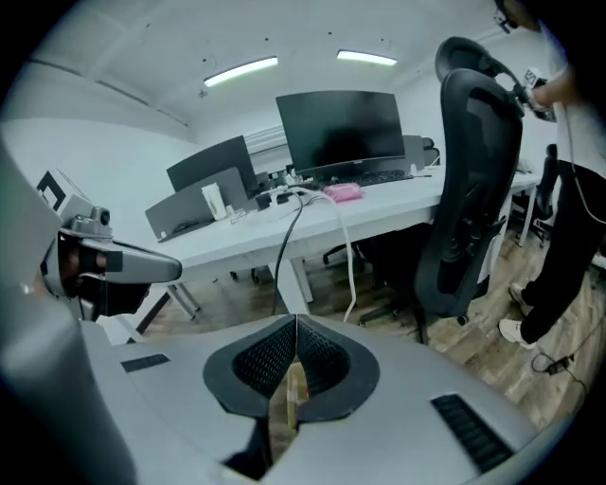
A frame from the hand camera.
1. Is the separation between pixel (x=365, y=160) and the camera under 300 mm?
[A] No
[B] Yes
[A] No
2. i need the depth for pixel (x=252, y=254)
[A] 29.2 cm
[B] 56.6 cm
[A] 29.2 cm
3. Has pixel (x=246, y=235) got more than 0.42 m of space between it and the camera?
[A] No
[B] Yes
[A] No
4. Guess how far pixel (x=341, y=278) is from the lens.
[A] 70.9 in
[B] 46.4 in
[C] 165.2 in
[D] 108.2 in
[B] 46.4 in
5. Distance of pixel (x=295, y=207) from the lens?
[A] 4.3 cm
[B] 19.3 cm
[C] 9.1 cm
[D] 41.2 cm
[D] 41.2 cm
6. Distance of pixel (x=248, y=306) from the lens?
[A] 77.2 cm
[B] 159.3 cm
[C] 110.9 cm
[C] 110.9 cm
